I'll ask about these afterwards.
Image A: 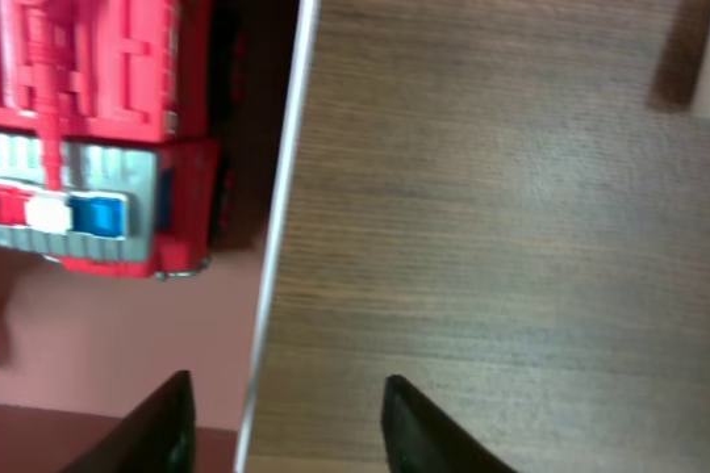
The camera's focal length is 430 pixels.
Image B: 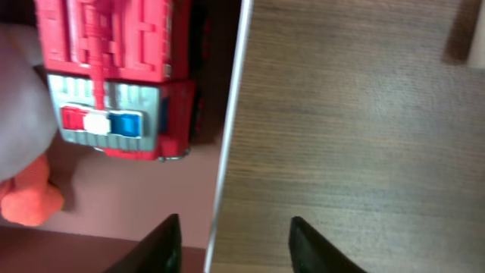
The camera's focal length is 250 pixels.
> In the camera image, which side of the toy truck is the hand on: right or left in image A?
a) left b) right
b)
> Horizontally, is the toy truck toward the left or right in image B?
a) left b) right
a)
